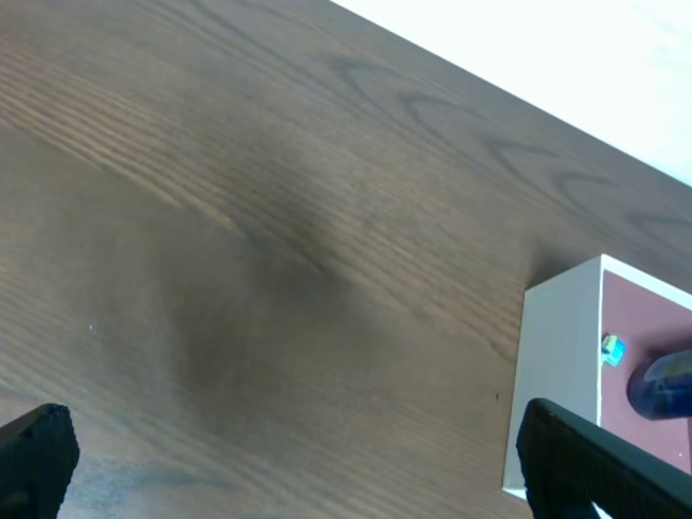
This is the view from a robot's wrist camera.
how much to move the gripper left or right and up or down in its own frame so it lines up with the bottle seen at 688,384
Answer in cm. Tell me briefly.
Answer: Move the gripper 32.1 cm right and 18.0 cm down.
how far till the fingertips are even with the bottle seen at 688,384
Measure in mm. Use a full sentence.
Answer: In the pointing direction, the distance still to close between the jaws and the bottle seen at 688,384 is 219 mm.
